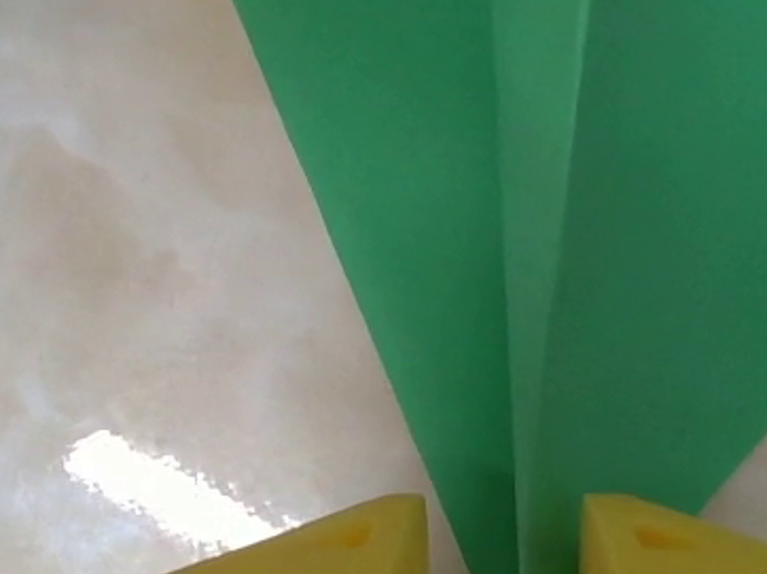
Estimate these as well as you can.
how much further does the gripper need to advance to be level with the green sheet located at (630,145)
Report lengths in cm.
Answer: 2.4 cm
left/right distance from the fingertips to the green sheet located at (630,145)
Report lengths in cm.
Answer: right: 1.5 cm
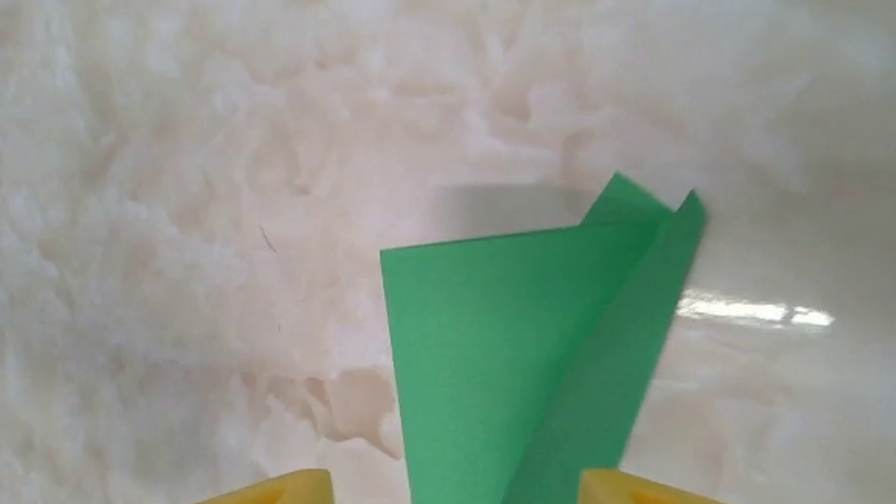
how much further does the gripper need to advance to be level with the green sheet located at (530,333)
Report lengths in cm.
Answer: 5.9 cm
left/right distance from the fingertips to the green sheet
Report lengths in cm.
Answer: right: 1.9 cm
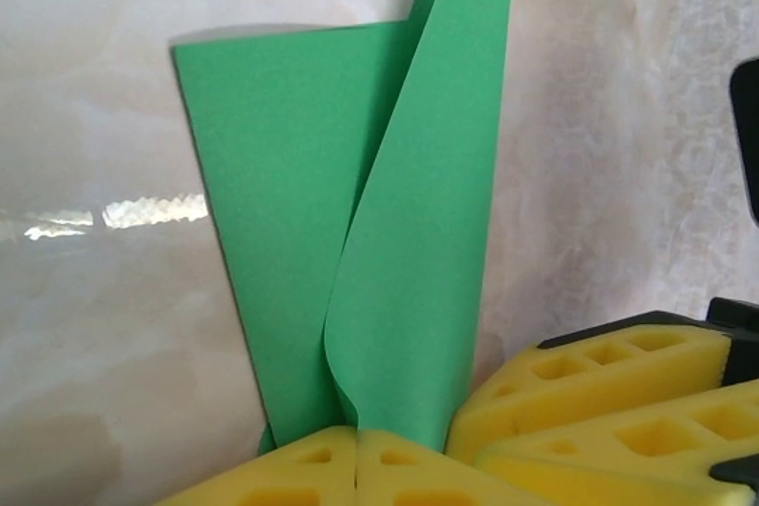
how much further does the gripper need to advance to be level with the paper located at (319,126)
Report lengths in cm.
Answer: 1.6 cm
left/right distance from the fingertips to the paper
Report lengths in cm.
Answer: left: 0.6 cm
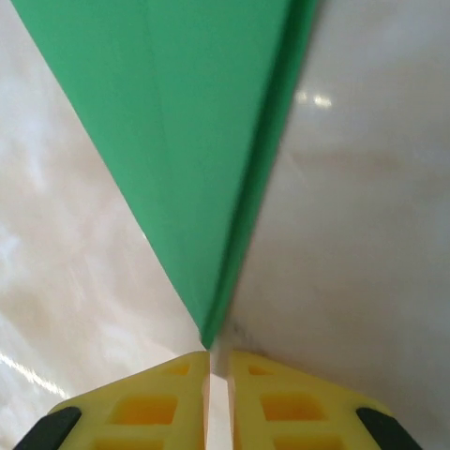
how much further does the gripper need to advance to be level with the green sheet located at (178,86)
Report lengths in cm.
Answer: 1.1 cm
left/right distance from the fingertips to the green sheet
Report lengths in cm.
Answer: left: 0.9 cm
